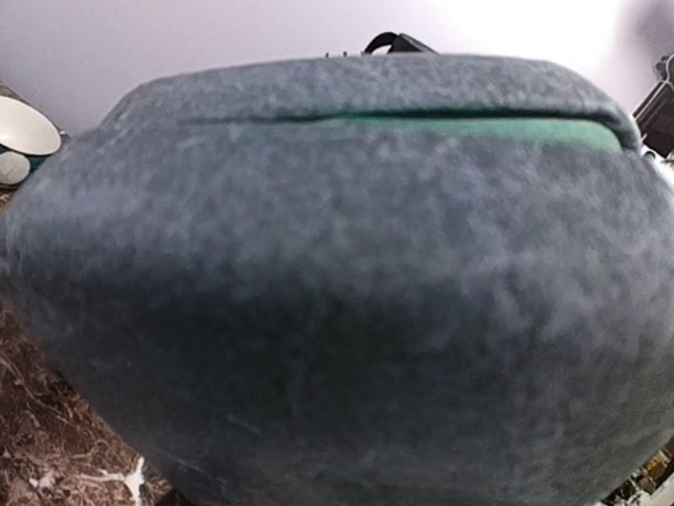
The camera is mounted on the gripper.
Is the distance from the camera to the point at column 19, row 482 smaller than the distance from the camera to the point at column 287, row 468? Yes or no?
No
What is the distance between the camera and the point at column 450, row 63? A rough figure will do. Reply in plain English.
It's roughly 51 millimeters from the lens.
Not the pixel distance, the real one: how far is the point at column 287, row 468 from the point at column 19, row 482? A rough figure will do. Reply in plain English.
Around 272 millimeters, point to point.
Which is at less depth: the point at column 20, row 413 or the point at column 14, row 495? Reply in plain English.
The point at column 14, row 495 is in front.
